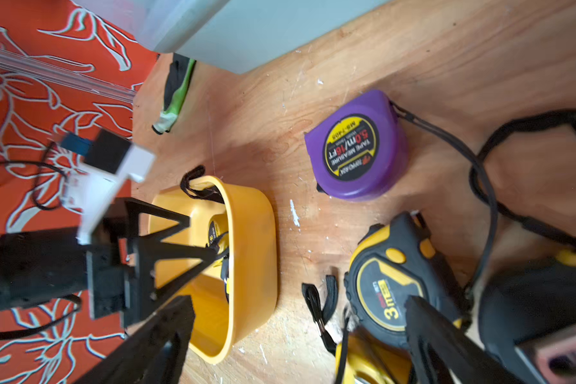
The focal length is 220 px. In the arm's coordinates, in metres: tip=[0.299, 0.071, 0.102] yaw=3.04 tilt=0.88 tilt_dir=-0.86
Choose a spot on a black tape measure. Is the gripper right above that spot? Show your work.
Black tape measure: at (397, 268)
Going straight down, the gripper lands at: (361, 279)
Error right in the picture: about 0.022 m
Error up in the picture: about 0.010 m
Picture right, in the arm's axes = (cos(yaw), sin(yaw)) = (cos(3.04), sin(3.04)) = (-0.995, 0.101)
Picture up, in the arm's axes = (-sin(yaw), cos(yaw)) = (-0.101, -0.995)
Move = error right * picture right + error up * picture up = 0.022 * (-0.995, 0.101) + 0.010 * (-0.101, -0.995) = (-0.023, -0.008) m
Target = tip + move = (0.299, 0.071) + (-0.023, -0.008) = (0.276, 0.063) m
Length of the move = sqrt((-0.023)^2 + (-0.008)^2) = 0.024 m
Lined up (within 0.02 m)? 0.024 >= 0.02, so no
